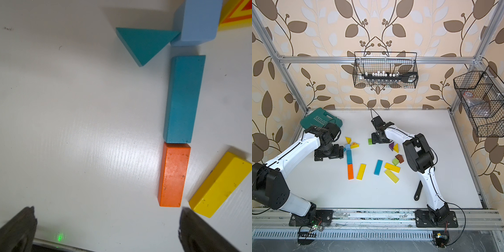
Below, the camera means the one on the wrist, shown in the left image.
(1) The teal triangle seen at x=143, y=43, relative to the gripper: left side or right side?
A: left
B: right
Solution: B
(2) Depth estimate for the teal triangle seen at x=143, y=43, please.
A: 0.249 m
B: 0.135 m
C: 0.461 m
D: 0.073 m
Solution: B
